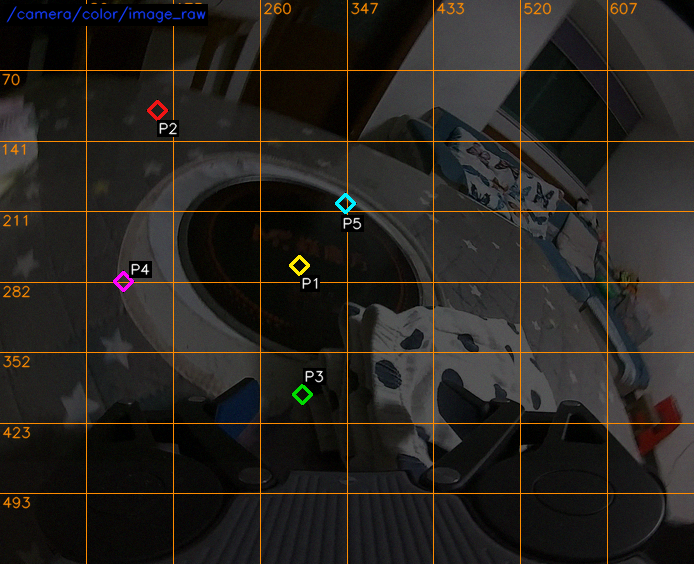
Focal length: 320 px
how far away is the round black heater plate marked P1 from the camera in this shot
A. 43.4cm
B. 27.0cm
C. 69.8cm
B

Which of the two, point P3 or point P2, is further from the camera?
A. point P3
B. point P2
B

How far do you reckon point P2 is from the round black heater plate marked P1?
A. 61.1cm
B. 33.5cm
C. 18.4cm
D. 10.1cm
B

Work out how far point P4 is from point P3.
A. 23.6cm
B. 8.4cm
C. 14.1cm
C

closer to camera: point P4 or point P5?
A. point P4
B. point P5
A

